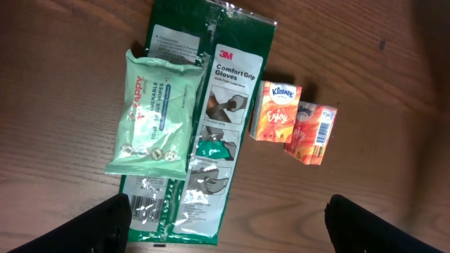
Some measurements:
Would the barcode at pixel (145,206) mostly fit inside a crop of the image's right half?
no
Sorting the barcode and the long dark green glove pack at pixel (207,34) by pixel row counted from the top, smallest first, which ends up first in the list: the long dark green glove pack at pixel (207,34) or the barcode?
the long dark green glove pack
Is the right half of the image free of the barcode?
yes
